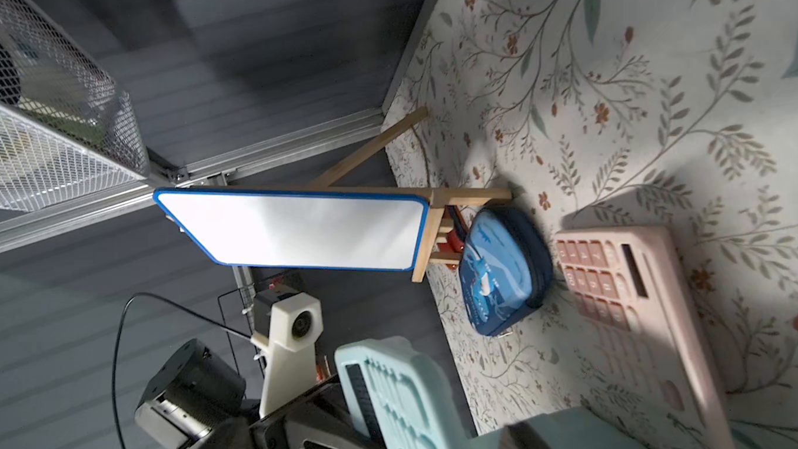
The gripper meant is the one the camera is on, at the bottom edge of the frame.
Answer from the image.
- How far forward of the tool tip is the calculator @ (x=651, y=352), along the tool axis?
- about 135 millimeters
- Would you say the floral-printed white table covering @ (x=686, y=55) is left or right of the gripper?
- right
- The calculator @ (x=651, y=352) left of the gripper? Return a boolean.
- false
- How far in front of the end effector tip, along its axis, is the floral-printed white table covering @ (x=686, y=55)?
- about 157 millimeters
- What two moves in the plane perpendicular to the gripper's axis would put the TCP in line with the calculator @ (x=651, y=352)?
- 180 millimeters to the right, 104 millimeters down
